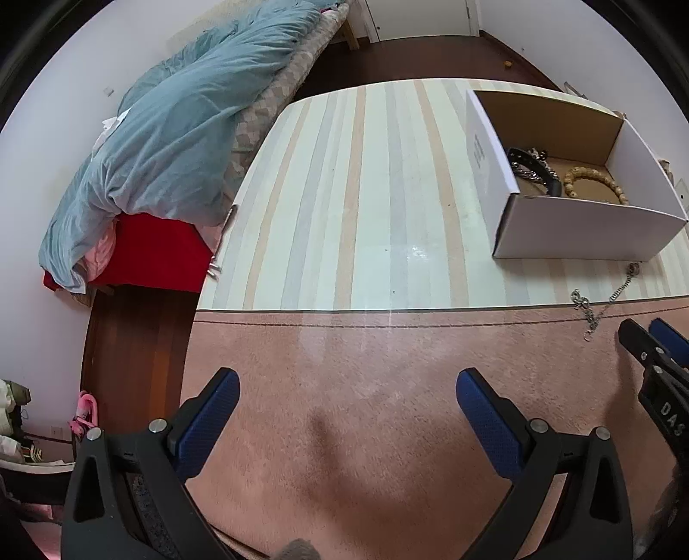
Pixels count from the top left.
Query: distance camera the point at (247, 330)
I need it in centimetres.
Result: About 20.9 centimetres from the camera.
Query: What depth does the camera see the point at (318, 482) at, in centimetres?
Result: It's about 14.8 centimetres away.
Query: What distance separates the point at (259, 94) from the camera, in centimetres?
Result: The point at (259, 94) sits about 39.4 centimetres away.
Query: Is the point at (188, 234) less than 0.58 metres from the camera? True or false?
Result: true
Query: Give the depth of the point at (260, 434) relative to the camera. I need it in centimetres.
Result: It's roughly 17.2 centimetres from the lens.
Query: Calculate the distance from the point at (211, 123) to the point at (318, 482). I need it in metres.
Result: Estimated: 0.424 metres.
